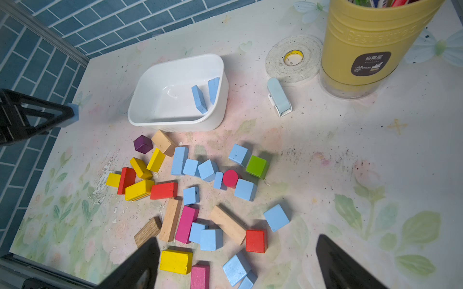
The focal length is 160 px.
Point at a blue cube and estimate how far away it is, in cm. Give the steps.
Position in the image: (277, 219)
Opposite edges: (267, 223), (284, 213)
Size in pixels = √((284 - 267)² + (223 - 213)²) = 20 px
Real size ≈ 3.0 cm
Distance = focal length × real size / size in pixels = 160 × 3.0 / 20 = 24.0 cm
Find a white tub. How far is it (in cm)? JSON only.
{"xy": [163, 107], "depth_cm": 46.3}
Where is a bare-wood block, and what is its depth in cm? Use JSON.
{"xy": [150, 231], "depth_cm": 33.8}
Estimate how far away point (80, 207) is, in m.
0.451
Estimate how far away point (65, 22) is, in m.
0.601
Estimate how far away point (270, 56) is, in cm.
38.1
